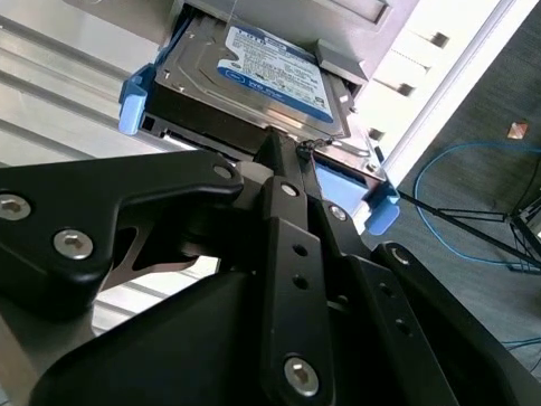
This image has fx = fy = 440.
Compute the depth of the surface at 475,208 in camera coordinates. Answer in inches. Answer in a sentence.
The surface at 475,208 sits 54.7 in from the camera.
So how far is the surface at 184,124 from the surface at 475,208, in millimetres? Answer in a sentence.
From the surface at 184,124 to the surface at 475,208 it is 1390 mm.
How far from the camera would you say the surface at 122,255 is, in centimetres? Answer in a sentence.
The distance between the lens and the surface at 122,255 is 9.5 cm.
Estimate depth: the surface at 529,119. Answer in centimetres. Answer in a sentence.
From the lens, the surface at 529,119 is about 121.5 cm away.
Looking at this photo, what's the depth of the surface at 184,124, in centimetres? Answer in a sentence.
Relative to the camera, the surface at 184,124 sits at a depth of 16.8 cm.
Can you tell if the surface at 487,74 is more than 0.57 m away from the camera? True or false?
true
